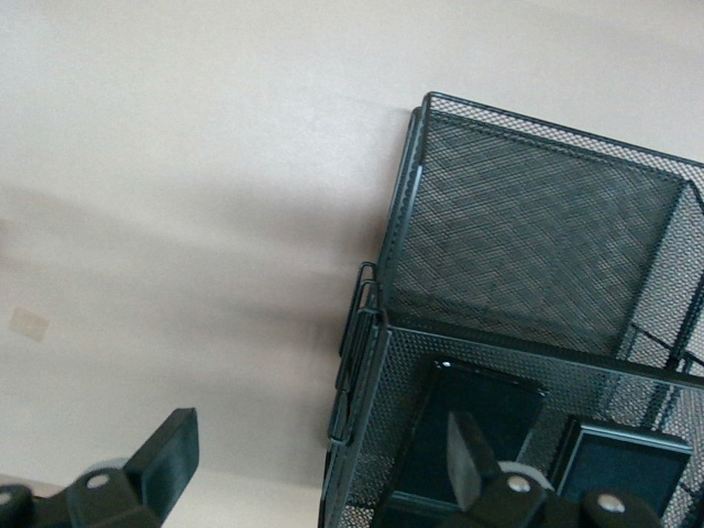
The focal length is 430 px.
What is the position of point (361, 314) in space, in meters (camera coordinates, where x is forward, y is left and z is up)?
(0.262, -0.004, -0.030)

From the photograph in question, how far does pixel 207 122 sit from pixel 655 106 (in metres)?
0.372

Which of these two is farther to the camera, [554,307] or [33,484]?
[33,484]

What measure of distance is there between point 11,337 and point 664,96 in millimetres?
604

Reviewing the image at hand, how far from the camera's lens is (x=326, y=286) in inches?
14.84

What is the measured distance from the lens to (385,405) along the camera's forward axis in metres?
0.255

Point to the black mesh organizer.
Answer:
[528,275]

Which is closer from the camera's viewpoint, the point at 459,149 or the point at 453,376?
the point at 453,376

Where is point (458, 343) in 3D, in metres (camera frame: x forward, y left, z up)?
(0.252, -0.061, -0.046)

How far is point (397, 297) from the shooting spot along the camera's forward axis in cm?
37.8

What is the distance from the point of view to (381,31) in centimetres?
33.5

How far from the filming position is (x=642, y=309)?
379mm

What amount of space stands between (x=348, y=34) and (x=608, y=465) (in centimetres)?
35.5

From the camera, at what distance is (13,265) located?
36.4cm

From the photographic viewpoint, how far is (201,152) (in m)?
0.349

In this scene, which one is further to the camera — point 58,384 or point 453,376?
point 58,384

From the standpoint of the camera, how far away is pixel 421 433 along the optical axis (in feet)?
0.845

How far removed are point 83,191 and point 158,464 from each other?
0.313m
